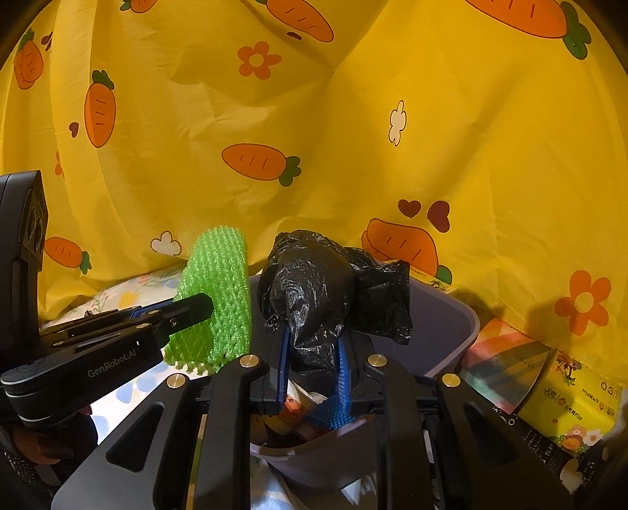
For this image, is the camera closer to the grey bin at column 444, row 330 or not, when compared with point column 227, row 305?
No.
I'd like to know which is nearer the camera: point column 414, row 295 or the crumpled black plastic bag at column 326, row 290. Use a full sentence.
Between point column 414, row 295 and the crumpled black plastic bag at column 326, row 290, the lens is nearest to the crumpled black plastic bag at column 326, row 290.
Need the closer of point column 391, row 363 and point column 348, row 295 to the camera. Use a full sentence.
When point column 391, row 363 and point column 348, row 295 are compared by distance to the camera, the closer is point column 391, row 363.
For this image, is point column 354, row 290 less than 250 millimetres away from the camera?
Yes.
Give me the direct distance from the grey bin at column 444, row 330 to the crumpled black plastic bag at column 326, row 290. In mm, please. Use a full sentence.
The distance from the grey bin at column 444, row 330 to the crumpled black plastic bag at column 326, row 290 is 202 millimetres.
